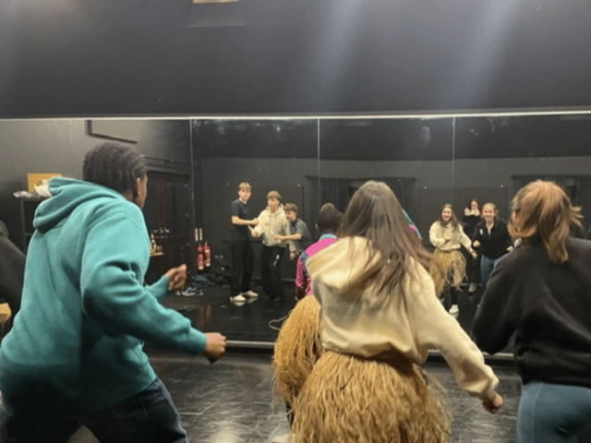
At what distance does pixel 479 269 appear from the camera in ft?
15.4

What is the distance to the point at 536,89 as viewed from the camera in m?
3.86

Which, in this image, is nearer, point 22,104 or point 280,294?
point 22,104

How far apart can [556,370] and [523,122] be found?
10.3ft

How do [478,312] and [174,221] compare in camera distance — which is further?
[174,221]

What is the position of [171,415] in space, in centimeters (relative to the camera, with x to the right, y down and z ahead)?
(-39, 62, 155)

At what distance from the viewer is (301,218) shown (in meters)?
5.21

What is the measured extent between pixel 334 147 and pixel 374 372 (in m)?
3.47

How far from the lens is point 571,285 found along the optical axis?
1518 millimetres

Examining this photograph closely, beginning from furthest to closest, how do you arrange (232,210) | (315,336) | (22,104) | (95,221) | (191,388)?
(232,210), (22,104), (191,388), (315,336), (95,221)

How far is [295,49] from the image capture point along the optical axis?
4.04 m

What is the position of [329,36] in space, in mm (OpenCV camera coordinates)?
(274, -1505, 3979)

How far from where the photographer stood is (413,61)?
3.93 metres

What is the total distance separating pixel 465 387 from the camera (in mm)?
1400

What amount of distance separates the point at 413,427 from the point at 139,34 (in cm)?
384

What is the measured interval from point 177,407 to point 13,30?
3.53m

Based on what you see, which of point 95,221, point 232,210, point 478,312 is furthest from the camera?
point 232,210

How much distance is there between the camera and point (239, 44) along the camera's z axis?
411 centimetres

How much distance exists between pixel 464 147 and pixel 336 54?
145 cm

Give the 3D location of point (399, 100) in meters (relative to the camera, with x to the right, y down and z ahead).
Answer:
(0.85, -1.00, 4.03)

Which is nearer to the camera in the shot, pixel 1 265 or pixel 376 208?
pixel 376 208

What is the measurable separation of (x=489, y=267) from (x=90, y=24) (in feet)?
13.7

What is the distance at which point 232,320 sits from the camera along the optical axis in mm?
5293
